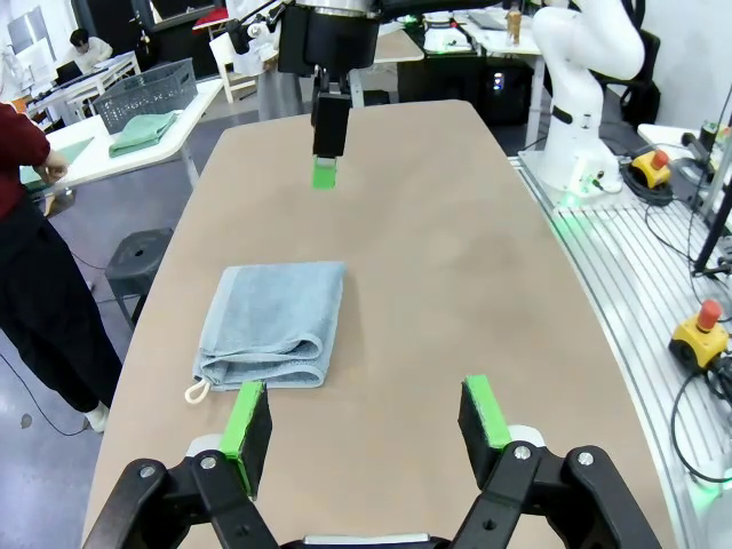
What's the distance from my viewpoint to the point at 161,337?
Looks like 49.8 centimetres.
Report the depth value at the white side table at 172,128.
The depth is 103.7 centimetres.
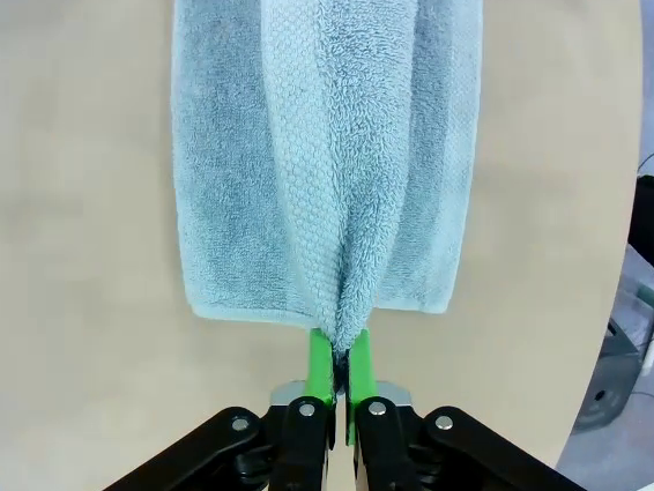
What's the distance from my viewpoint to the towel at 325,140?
Looks like 12.7 centimetres.
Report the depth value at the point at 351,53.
The depth is 12.2 centimetres.
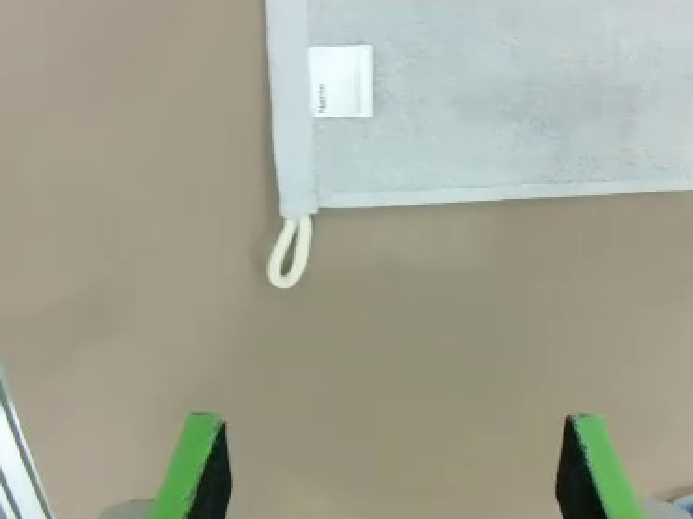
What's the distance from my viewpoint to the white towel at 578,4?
Looks like 28.2 centimetres.
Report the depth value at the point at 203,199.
The depth is 29.5 centimetres.
